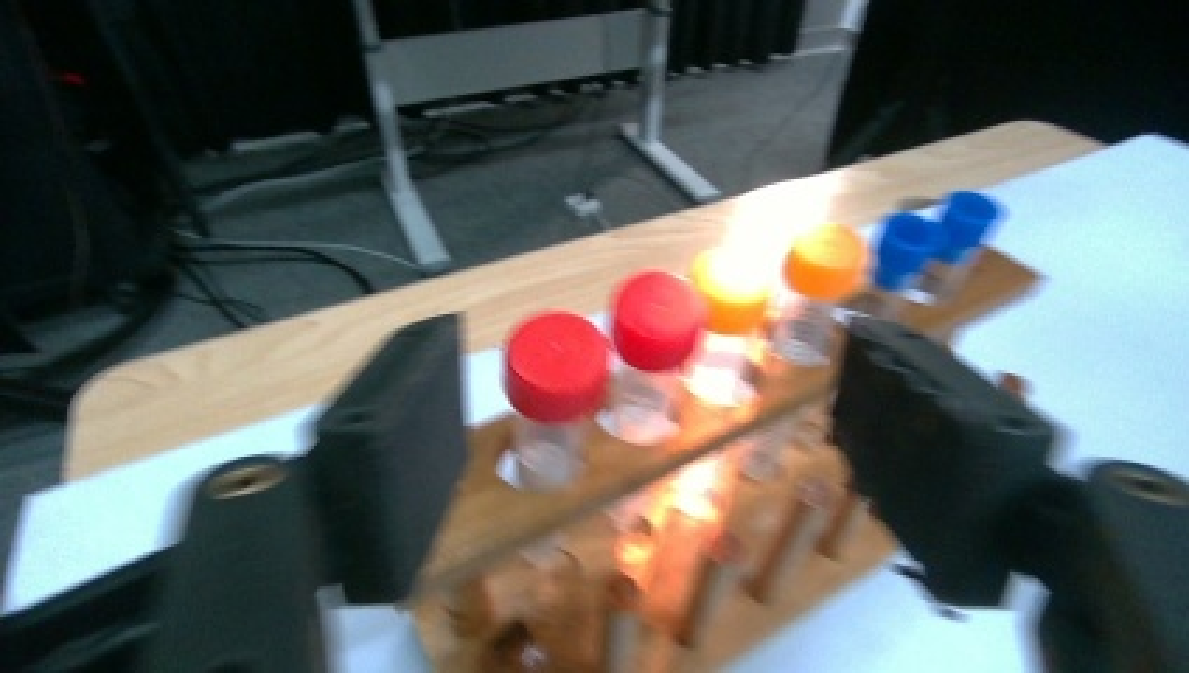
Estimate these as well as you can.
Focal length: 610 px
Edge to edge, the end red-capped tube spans 2 cm.
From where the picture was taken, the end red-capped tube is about 12 cm away.
